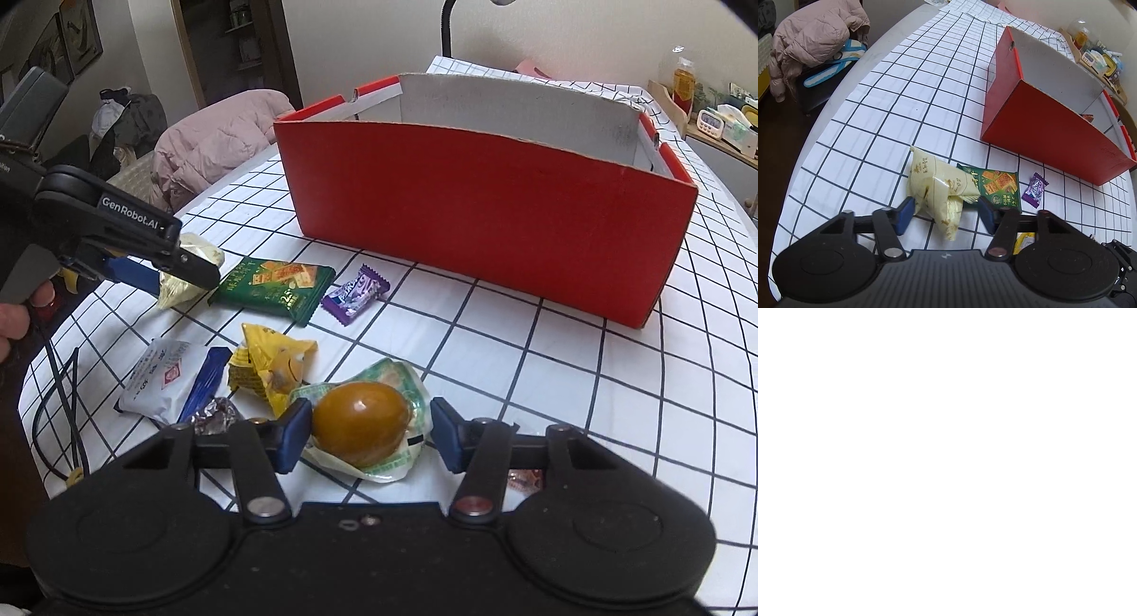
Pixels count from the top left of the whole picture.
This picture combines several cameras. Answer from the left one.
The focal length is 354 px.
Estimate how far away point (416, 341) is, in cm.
20.9
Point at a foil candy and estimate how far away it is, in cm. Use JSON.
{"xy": [215, 415], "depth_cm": 15.3}
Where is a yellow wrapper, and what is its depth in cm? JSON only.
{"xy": [273, 365], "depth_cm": 16.3}
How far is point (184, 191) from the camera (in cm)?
94.5
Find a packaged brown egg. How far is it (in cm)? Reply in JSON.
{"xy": [361, 424], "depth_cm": 12.5}
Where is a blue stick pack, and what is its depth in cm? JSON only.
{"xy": [204, 386], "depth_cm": 19.0}
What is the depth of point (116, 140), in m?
1.348
